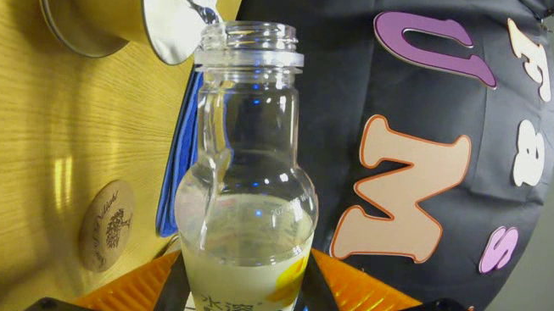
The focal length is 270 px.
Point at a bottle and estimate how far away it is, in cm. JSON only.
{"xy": [246, 194], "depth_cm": 9.7}
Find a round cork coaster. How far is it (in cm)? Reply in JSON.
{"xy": [107, 219], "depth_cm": 18.5}
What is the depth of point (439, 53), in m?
0.53
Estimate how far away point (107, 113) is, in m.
0.18
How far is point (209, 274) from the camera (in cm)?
9.9
